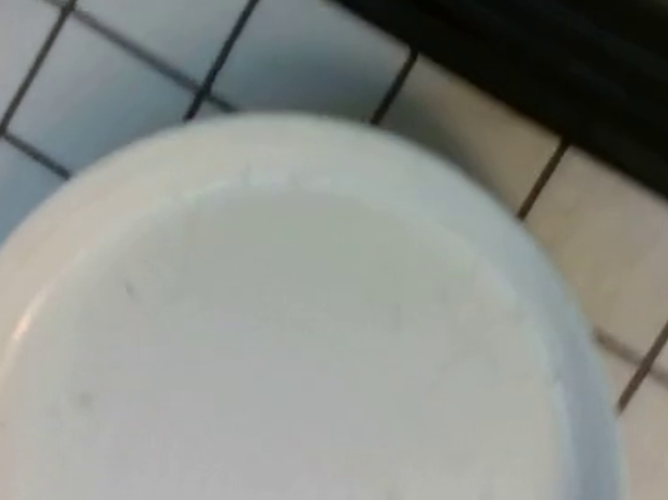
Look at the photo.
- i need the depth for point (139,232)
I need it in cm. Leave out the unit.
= 32.8
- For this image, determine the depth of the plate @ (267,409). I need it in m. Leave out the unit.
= 0.322
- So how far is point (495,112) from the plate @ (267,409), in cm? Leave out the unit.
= 10.9
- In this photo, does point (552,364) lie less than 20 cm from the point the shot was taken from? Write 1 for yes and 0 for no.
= 0
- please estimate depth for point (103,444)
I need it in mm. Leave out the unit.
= 331
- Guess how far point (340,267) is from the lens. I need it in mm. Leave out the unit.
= 319
